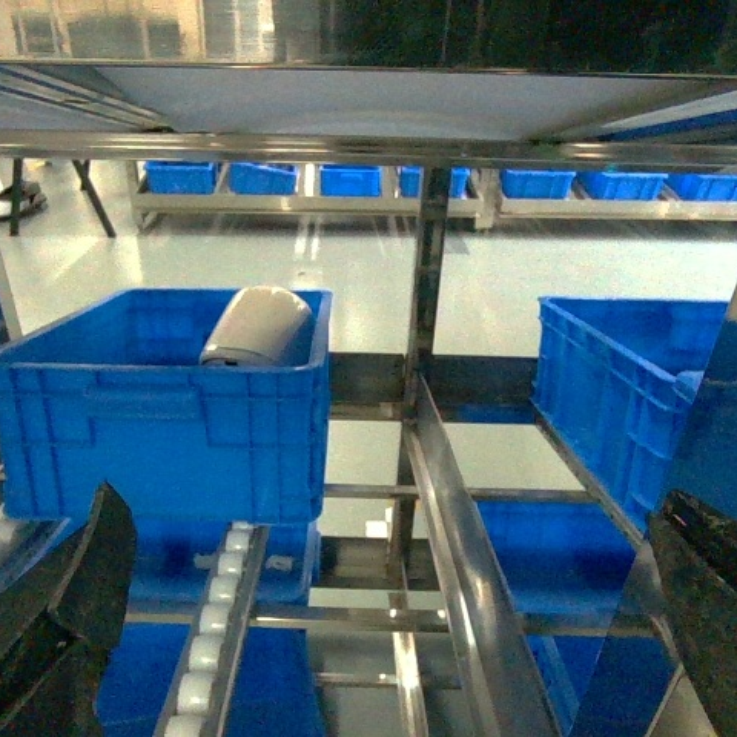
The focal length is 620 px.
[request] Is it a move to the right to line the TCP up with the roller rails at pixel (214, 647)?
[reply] no
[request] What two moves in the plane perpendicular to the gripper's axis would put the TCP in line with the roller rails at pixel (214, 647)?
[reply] Go 106 mm left and 339 mm down.
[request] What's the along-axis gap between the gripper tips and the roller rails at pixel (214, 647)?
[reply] Looks like 222 mm.
